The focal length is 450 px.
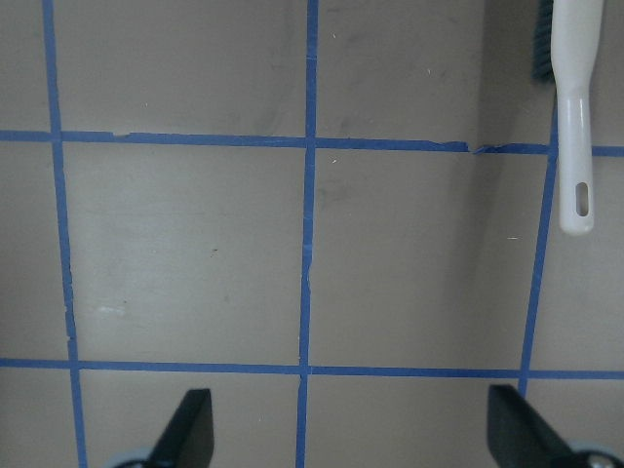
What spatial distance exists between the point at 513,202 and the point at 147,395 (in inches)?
17.10

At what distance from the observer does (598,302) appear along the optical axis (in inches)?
18.59

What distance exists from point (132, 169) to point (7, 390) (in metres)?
0.28

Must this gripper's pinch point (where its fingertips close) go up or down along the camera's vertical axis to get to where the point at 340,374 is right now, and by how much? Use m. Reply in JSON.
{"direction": "down", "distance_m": 0.095}

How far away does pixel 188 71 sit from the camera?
16.65 inches

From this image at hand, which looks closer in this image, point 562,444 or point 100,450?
point 562,444

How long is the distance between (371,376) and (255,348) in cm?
12.8

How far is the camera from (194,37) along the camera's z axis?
1.368ft

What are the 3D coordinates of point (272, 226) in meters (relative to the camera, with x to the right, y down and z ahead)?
(-0.045, -0.004, 0.453)

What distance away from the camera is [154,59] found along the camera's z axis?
0.42m

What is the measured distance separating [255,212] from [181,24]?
18.6cm

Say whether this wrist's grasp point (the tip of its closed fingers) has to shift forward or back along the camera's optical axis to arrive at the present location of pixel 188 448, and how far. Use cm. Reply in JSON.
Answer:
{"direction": "back", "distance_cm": 4.3}

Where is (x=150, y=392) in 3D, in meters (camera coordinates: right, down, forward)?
(-0.181, 0.175, 0.487)

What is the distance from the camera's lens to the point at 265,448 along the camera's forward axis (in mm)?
503

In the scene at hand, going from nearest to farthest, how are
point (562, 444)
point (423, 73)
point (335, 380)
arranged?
1. point (562, 444)
2. point (423, 73)
3. point (335, 380)

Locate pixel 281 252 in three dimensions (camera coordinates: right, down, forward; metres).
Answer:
(-0.037, 0.021, 0.458)

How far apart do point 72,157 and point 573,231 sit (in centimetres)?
45.8

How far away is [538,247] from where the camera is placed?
46.0cm

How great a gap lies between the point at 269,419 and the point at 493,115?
39.4 centimetres

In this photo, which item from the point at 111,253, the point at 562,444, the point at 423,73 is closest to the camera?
the point at 562,444

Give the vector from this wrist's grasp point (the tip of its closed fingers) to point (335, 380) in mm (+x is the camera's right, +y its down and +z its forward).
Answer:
(9, 102, 327)

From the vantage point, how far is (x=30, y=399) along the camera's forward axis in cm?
48.8

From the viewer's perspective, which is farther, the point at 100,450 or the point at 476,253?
the point at 100,450

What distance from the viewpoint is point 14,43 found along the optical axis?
0.42 metres

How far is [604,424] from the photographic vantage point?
501 millimetres

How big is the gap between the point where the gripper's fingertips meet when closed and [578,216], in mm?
294

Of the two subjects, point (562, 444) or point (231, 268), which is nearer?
point (562, 444)
